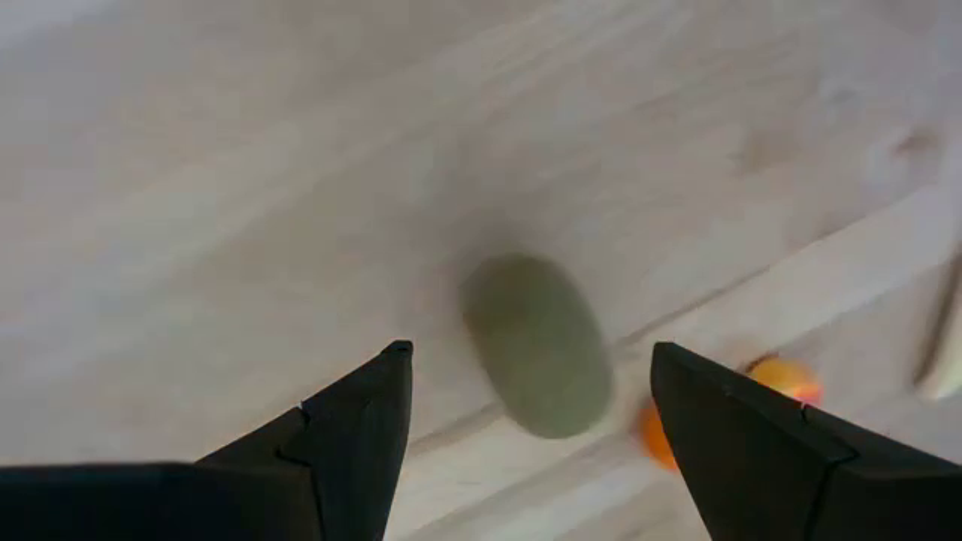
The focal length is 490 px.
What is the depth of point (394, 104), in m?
0.169
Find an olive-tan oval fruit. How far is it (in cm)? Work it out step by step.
Location: (535, 320)
Edges: (484, 369), (594, 319)
Apparent size = sqrt((594 - 484)**2 + (369 - 319)**2) = 121 px
Actual size ~ 5.3 cm
Depth = focal length * actual size / apparent size = 490 * 5.3 / 121 = 21.5 cm
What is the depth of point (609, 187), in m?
0.196
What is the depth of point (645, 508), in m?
0.263
